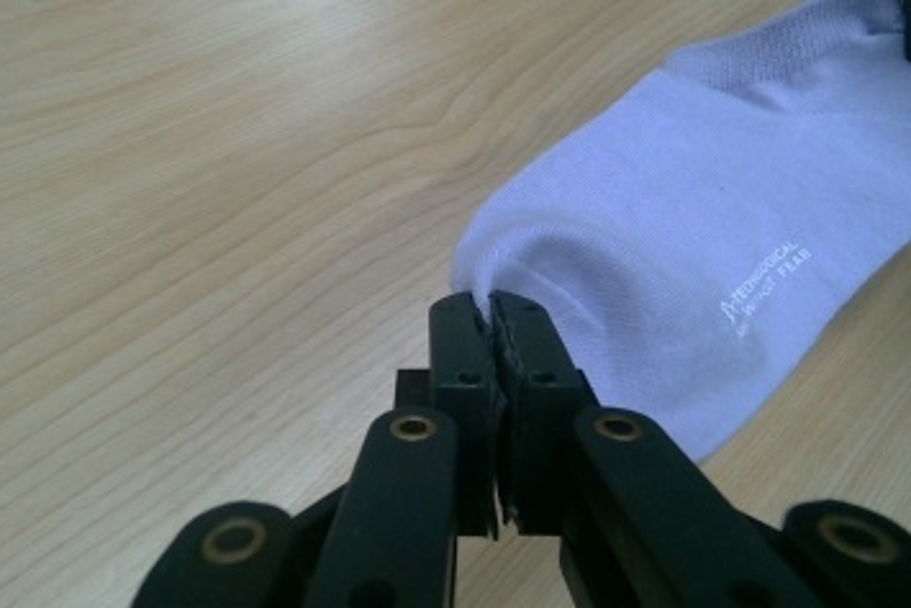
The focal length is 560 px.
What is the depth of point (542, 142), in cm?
23.2
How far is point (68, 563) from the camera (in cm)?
15.2
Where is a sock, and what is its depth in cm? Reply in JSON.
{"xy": [696, 227], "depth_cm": 13.6}
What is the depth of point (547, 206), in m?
0.123
